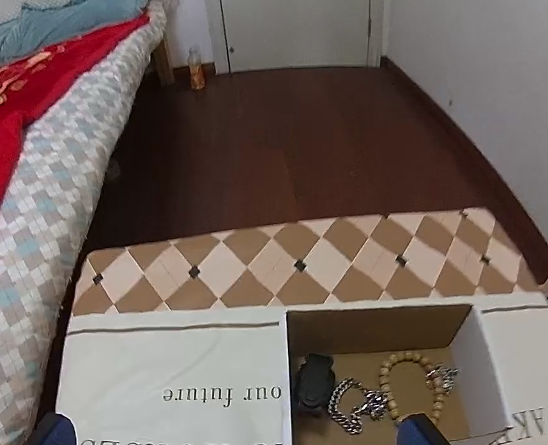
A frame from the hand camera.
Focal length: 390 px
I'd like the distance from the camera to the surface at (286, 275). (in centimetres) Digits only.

42.9

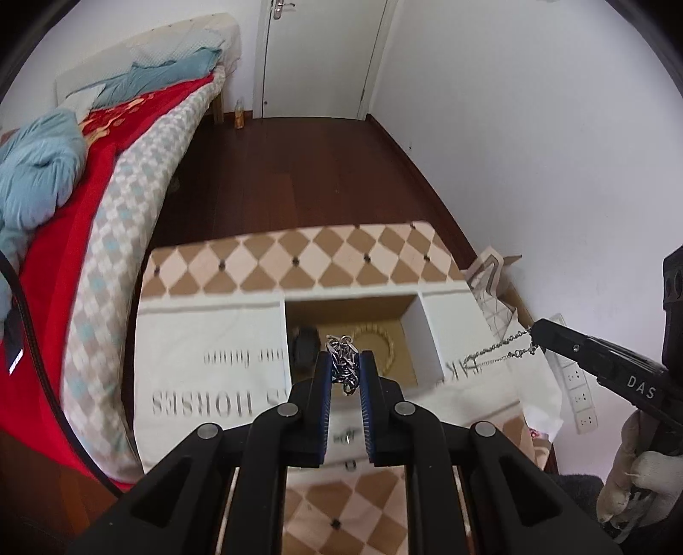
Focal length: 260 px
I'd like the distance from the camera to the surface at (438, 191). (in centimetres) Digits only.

126.3

